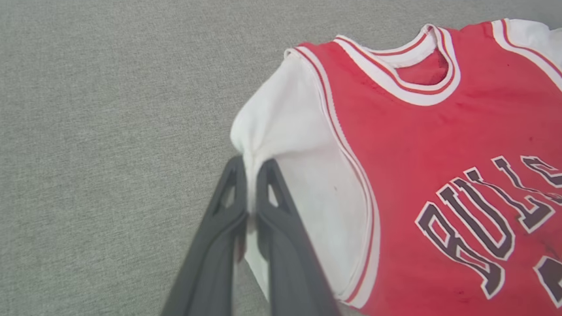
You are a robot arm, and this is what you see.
The z-distance from the camera to the spot at pixel (12, 6) is 11.1 in.
The image puts the spot at pixel (110, 175) at a depth of 8.3 in.
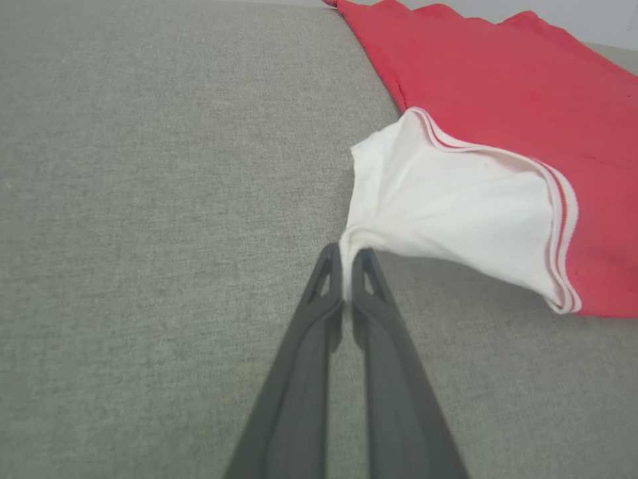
The z-distance from the camera to the spot at pixel (603, 458) is 5.6 in.
The image puts the spot at pixel (540, 130) at a depth of 9.5 in.
